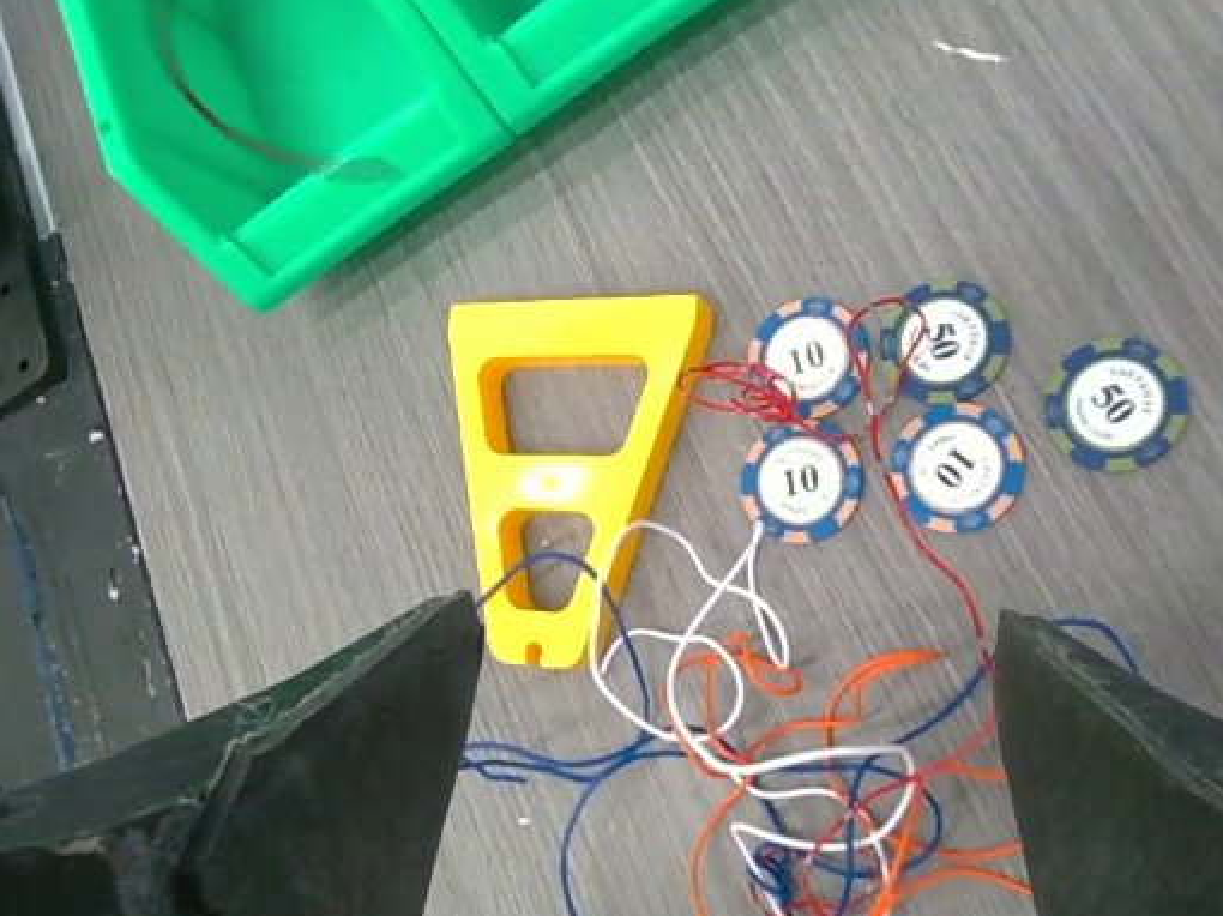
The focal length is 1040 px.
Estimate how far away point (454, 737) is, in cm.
14.3
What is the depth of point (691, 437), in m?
0.349
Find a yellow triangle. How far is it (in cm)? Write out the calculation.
Location: (571, 332)
Edges: (578, 300), (599, 566)
Size in pixels = √((599 − 578)² + (566 − 300)²) = 267 px
True size ≈ 9.1 cm
Depth = focal length × true size / size in pixels = 1040 × 9.1 / 267 = 35.4 cm
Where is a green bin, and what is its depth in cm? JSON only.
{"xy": [324, 73], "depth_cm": 42.3}
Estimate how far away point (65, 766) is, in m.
0.420
